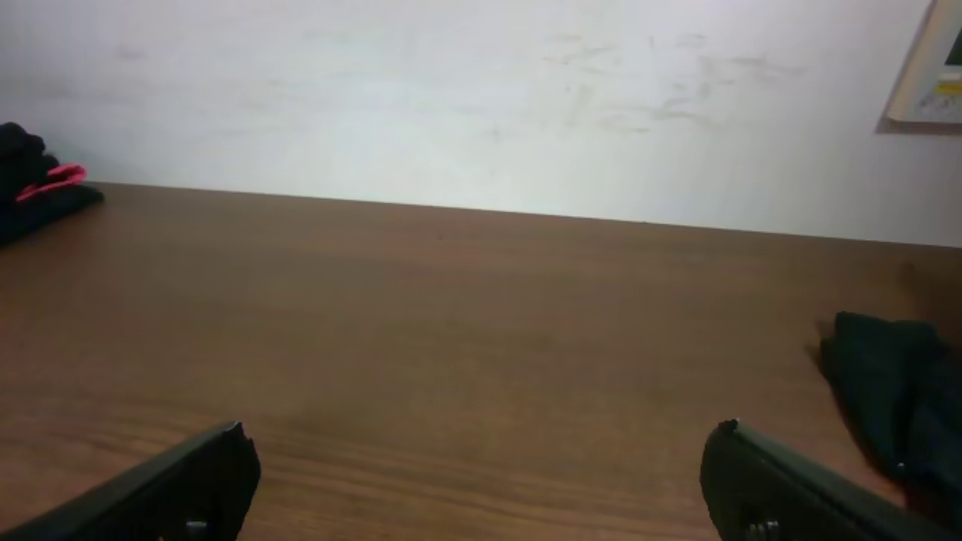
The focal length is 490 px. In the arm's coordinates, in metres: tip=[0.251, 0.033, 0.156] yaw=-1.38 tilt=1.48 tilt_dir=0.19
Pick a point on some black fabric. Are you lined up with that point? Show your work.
Black fabric: pixel (890, 365)
Going straight down, the gripper lands: below the image
Gap right in the image ≈ 0.290 m
Gap up in the image ≈ 0.195 m
Image right, in the arm's axes = (cos(yaw), sin(yaw)) = (cos(-1.38), sin(-1.38)) = (0.190, -0.982)
Image up, in the arm's axes = (-sin(yaw), cos(yaw)) = (0.982, 0.190)
Move = gap right × image right + gap up × image up = 0.290 × (0.190, -0.982) + 0.195 × (0.982, 0.190) = (0.247, -0.248) m
Target = tip + move = (0.251, 0.033) + (0.247, -0.248) = (0.498, -0.215) m
Distance to move = √(0.247² + (-0.248)²) = 0.350 m
Lined up (within 0.02 m)? 0.350 ≥ 0.02, so no
